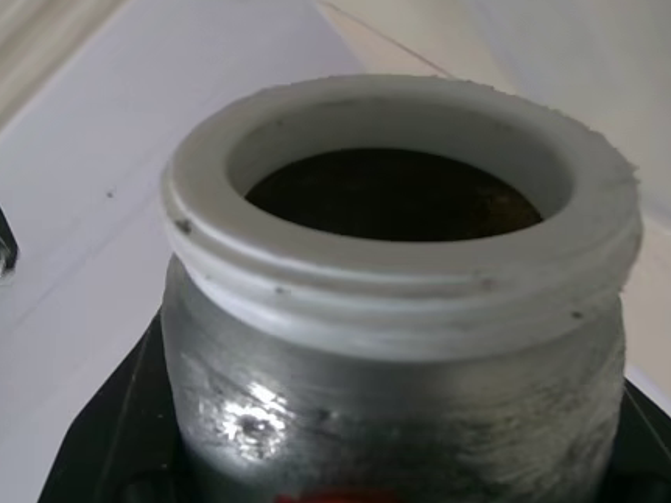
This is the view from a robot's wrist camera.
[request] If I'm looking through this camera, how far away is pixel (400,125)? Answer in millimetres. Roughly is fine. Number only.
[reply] 66
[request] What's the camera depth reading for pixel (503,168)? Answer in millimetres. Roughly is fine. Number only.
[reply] 65
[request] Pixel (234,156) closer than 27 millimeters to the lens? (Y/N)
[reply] N
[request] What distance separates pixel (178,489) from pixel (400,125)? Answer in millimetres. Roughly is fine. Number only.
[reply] 44
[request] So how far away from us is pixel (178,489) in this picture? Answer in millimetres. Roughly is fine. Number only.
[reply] 59
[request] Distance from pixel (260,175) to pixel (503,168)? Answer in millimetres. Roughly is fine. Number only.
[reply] 25
